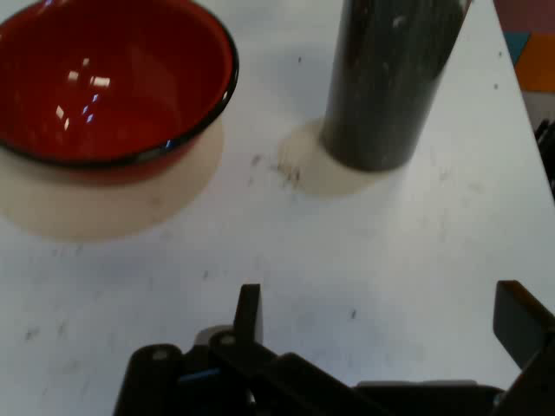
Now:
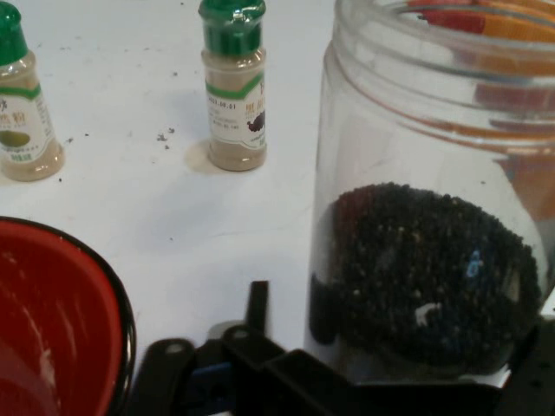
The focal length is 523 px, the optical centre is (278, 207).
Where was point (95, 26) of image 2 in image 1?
out of view
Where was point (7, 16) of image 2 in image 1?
out of view
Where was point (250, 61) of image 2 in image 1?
out of view
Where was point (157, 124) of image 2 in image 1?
out of view
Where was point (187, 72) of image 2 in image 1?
out of view
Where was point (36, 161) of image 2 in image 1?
out of view
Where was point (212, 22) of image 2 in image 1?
out of view
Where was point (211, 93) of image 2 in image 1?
out of view
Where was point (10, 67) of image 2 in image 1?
out of view
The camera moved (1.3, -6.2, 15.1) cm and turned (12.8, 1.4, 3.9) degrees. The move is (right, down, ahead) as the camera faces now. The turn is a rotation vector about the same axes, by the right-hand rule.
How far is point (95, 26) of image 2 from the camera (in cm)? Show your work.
In image 1: out of view, so can't triangulate
Depth ≈ 51.6 cm
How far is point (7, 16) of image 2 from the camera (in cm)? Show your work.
In image 1: out of view, so can't triangulate
Depth ≈ 28.1 cm
